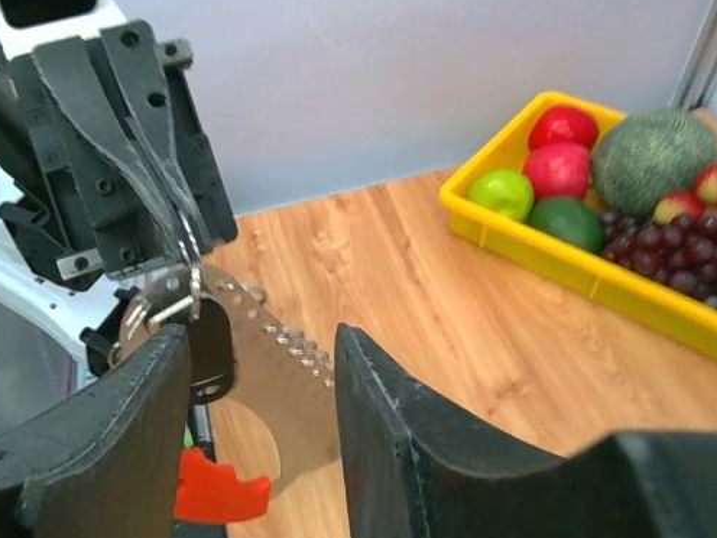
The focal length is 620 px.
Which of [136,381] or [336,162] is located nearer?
[136,381]

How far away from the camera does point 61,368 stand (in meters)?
0.626

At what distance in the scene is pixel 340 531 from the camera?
52.1cm

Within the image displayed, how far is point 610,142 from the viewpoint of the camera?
0.703 metres

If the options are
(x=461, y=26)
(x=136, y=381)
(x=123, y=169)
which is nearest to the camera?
(x=136, y=381)

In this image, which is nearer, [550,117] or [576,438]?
[576,438]

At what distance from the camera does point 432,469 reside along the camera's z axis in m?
0.068

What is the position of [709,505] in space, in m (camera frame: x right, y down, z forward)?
(0.018, 0.012, 0.035)

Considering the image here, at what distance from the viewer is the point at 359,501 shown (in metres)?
0.113

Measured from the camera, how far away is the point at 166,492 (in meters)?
0.116

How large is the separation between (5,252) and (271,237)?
0.339 m

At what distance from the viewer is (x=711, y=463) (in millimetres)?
36

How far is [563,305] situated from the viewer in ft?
2.217

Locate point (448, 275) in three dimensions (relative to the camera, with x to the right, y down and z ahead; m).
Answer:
(0.096, 0.007, 0.707)

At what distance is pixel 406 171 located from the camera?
2.907 ft

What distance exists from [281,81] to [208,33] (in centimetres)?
10.4

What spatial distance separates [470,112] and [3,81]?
648mm

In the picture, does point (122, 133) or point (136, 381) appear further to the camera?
point (122, 133)

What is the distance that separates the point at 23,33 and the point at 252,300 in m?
0.167

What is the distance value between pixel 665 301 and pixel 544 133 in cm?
26.6

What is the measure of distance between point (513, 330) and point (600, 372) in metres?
0.086

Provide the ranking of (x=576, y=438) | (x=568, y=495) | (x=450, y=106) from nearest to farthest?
(x=568, y=495)
(x=576, y=438)
(x=450, y=106)

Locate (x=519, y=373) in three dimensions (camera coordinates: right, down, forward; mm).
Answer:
(150, 100, 621)
